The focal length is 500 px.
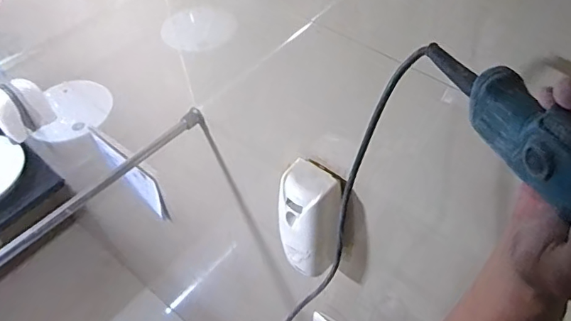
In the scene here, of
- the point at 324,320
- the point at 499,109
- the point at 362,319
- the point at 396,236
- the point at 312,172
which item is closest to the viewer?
the point at 499,109

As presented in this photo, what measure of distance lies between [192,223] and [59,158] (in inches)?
31.99

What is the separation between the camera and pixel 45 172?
90.25 inches

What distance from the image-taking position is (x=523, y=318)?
0.31 metres

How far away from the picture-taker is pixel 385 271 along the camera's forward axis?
1733mm

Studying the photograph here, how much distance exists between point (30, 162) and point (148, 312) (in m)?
0.96

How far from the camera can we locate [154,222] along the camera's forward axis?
9.408 feet

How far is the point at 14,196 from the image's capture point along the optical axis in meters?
2.31

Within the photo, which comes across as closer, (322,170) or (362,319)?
(322,170)

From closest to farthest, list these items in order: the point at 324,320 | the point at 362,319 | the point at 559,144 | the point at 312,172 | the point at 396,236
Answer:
the point at 559,144 → the point at 312,172 → the point at 324,320 → the point at 396,236 → the point at 362,319

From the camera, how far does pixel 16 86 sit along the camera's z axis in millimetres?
1946

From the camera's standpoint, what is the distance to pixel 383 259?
172.4 centimetres

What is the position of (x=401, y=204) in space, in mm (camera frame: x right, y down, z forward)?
(375, 143, 1613)

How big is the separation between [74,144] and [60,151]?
64 millimetres

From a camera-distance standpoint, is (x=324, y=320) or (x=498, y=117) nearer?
(x=498, y=117)

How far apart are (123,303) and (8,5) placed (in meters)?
1.59

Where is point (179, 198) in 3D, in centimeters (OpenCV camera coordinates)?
(-57.1, 20.4, 277.9)

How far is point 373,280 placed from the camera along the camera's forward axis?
179.3 centimetres

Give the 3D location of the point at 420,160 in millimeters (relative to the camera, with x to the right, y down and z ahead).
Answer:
(404, 1, 1493)

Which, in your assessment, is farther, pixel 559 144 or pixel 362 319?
pixel 362 319

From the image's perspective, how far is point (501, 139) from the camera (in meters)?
0.30

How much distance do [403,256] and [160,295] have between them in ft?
5.15

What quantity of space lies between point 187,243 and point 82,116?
864 mm
